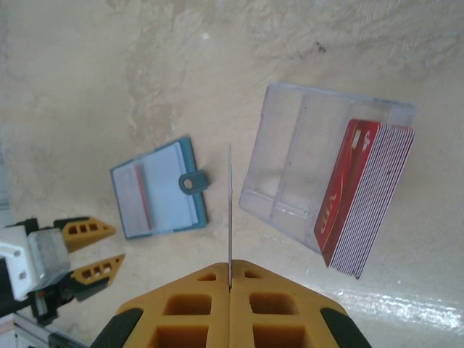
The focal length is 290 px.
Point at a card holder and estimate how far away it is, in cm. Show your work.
Pixel: (160, 190)
Edges: (153, 151), (171, 232)
Span in pixels = sqrt((171 - 153)^2 + (232 - 151)^2) = 83 px
Real span: about 10.3 cm
Depth = focal length * real span / span in pixels = 290 * 10.3 / 83 = 36.0 cm
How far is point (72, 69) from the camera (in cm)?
45.6
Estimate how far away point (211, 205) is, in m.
0.314
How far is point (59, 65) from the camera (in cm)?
48.1
